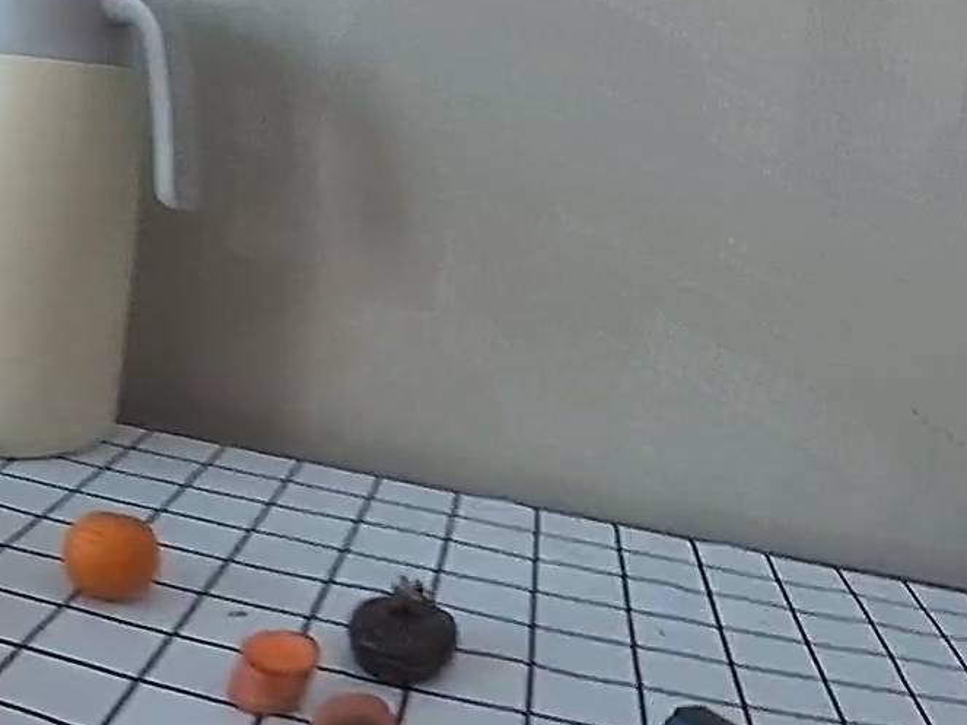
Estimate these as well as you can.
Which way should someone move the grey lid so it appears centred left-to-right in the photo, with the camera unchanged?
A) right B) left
A) right
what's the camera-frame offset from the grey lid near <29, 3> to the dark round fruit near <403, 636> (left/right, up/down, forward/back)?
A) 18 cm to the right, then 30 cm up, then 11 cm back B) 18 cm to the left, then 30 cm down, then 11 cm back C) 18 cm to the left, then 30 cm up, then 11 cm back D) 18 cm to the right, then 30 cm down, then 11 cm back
D) 18 cm to the right, then 30 cm down, then 11 cm back
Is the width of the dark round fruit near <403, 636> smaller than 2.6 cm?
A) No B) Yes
A) No
